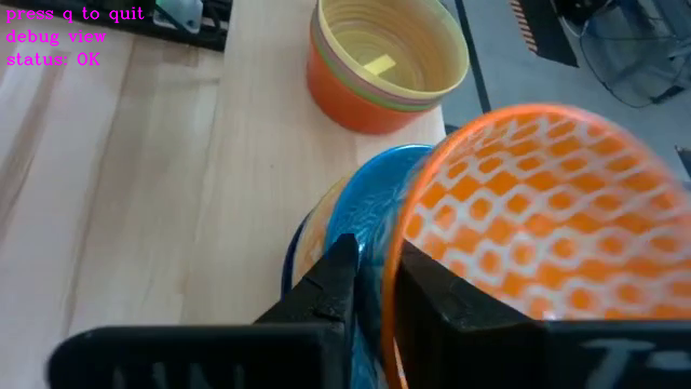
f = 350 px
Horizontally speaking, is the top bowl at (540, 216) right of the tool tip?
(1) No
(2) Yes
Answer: 2
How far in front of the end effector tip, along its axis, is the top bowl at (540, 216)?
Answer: 1.5 inches
